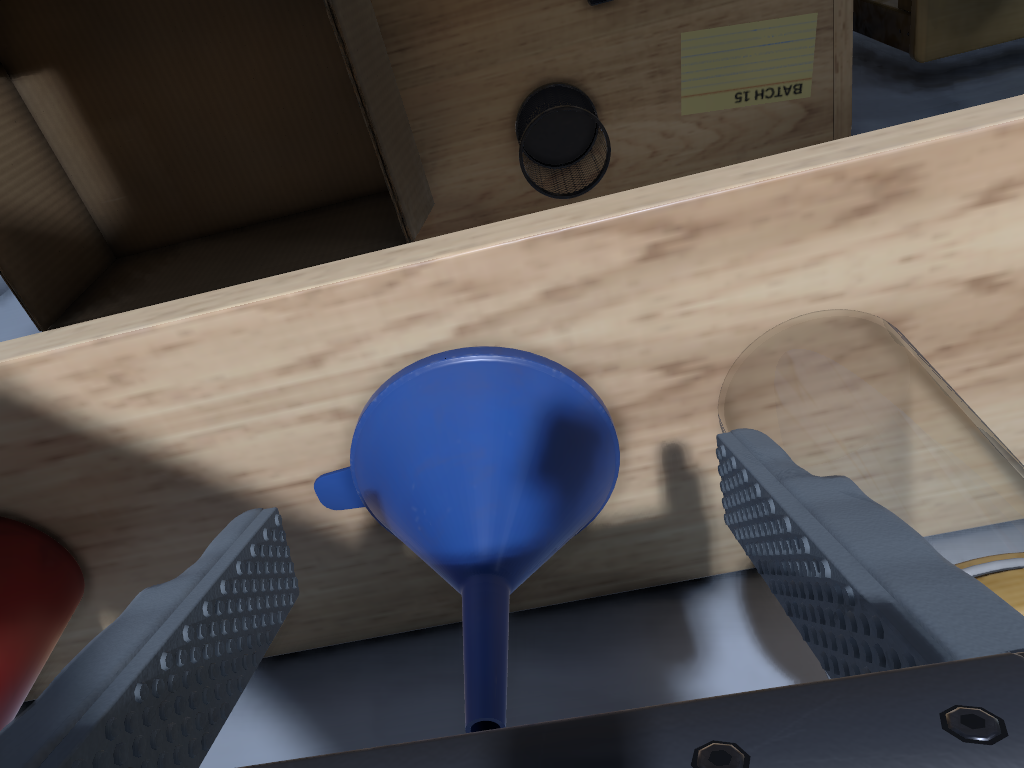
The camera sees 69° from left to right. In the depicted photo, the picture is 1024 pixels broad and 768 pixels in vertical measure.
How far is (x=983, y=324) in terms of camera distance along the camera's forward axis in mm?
294

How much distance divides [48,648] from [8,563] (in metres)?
0.04

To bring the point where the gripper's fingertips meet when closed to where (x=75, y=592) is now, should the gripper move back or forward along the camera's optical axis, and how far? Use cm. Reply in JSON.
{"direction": "forward", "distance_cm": 16.6}

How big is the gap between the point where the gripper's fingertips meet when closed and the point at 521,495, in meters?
0.09

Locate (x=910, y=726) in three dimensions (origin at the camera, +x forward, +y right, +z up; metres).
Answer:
(0.062, 0.033, -0.029)

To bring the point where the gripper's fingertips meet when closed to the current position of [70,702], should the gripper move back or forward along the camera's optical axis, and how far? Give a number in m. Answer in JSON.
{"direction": "back", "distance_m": 0.074}

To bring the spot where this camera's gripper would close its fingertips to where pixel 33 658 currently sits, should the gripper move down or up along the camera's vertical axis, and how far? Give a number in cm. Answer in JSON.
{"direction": "down", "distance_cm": 8.4}

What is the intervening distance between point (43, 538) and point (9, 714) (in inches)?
2.91

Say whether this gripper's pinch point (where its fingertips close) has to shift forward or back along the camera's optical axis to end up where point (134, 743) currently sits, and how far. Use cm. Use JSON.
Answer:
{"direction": "back", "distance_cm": 7.1}

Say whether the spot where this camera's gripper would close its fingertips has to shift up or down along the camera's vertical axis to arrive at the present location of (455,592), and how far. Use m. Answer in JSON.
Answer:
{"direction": "down", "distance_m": 0.072}

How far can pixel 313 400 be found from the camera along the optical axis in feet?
1.00

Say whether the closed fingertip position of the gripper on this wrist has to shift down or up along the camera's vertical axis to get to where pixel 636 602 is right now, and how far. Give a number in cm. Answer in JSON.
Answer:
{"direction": "down", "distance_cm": 7.6}

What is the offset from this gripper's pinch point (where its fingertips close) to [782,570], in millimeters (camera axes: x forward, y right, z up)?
(-46, 52, -2)

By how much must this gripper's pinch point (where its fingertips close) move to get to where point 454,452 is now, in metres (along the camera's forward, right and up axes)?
(0.093, -0.019, 0.007)

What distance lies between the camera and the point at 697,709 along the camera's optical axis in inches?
2.71

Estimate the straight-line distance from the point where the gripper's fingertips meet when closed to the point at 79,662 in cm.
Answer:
9.3

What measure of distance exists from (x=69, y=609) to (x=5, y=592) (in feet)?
0.12

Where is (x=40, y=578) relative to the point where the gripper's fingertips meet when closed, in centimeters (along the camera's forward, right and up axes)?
(14.5, -20.5, -5.3)

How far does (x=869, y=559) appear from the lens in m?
0.11

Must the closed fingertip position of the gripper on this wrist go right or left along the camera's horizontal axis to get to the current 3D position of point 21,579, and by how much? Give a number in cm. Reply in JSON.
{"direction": "left", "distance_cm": 20.8}
